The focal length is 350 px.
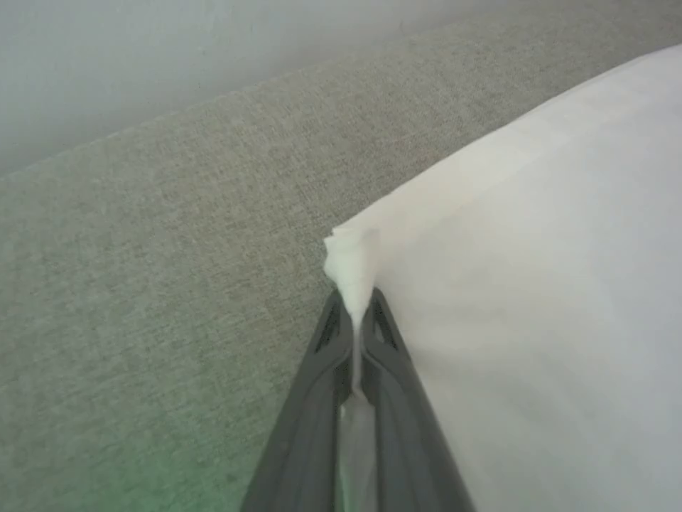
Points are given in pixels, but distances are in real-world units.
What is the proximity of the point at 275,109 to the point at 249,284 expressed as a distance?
0.241ft

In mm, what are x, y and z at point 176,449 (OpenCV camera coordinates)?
(-40, 48, 89)

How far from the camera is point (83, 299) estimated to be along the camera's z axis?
4.12 inches

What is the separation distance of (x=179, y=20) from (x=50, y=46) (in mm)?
62

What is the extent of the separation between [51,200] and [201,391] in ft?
0.28

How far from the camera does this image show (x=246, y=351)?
0.10 m

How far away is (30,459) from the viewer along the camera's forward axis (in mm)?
89

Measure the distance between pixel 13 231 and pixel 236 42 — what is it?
0.15 meters

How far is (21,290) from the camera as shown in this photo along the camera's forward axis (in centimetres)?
10.7

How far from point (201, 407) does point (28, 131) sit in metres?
0.22

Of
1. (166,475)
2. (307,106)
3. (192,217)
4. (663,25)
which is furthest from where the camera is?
(663,25)

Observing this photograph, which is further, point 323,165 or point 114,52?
point 114,52

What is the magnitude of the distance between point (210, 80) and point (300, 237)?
0.17 meters

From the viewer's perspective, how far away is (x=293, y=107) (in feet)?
0.45

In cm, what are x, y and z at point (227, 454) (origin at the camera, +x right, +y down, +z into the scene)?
(-2.8, 4.9, 8.9)

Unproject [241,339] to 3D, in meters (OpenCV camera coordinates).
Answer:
(-0.027, 0.023, 0.099)

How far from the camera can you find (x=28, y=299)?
10.6cm

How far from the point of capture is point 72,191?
122mm

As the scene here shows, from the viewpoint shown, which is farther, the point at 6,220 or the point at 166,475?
the point at 6,220

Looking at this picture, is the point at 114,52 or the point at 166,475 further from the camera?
the point at 114,52

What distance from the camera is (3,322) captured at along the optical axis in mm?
104

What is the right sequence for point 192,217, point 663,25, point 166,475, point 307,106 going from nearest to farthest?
point 166,475 → point 192,217 → point 307,106 → point 663,25

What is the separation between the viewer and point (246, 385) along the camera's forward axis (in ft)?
0.31
